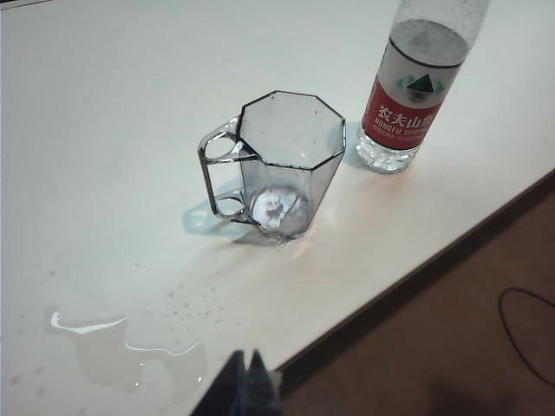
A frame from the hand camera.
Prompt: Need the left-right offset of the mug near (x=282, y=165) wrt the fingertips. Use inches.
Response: 0.2 in to the right.

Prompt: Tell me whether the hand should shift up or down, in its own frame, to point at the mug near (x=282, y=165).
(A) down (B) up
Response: (A) down

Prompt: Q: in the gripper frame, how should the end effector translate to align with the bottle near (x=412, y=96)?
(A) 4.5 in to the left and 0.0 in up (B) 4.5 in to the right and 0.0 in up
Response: (B) 4.5 in to the right and 0.0 in up

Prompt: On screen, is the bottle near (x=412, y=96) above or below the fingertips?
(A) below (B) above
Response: (B) above

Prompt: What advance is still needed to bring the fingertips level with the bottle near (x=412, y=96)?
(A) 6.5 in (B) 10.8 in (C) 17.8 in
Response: (B) 10.8 in

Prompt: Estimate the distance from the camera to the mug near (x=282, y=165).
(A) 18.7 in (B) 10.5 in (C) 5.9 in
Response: (B) 10.5 in

